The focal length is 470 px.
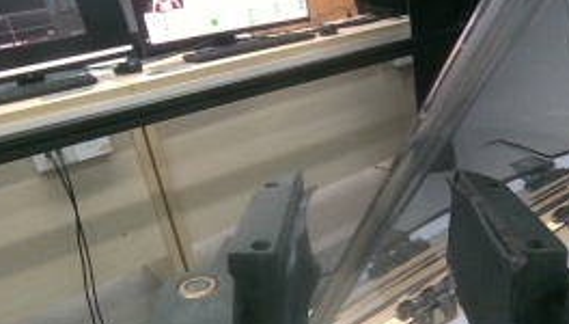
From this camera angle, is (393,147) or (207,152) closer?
(207,152)

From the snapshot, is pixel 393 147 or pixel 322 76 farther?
pixel 393 147

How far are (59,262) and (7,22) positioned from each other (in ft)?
2.24

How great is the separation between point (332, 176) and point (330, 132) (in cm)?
15.9

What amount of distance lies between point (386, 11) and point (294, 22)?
42.3 cm

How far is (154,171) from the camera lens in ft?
4.30

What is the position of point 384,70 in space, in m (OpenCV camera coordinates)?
(0.357, -0.323, 1.639)

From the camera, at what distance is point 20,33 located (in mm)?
1403

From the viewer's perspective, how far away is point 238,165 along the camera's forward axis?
145.2 cm

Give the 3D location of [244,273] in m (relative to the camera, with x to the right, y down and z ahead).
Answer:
(-0.006, 0.018, 0.076)

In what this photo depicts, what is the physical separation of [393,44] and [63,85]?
90.9 centimetres

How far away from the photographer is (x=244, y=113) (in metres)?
1.42

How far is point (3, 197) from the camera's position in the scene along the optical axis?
1136 millimetres

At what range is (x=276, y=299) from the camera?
3.02 inches

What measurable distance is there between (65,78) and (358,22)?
3.356ft

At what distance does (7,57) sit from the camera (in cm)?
140.7

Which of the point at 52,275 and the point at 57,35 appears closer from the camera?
the point at 52,275

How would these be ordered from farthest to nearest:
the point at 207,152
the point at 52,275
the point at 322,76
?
1. the point at 207,152
2. the point at 52,275
3. the point at 322,76

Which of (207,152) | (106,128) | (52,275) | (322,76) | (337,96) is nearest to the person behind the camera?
(106,128)

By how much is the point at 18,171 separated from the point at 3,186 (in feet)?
0.15

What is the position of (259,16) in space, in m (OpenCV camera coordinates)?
(-0.080, -0.506, 1.671)

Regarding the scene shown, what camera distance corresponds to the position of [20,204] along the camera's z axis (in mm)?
1156

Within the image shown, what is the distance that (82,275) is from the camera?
1260 millimetres
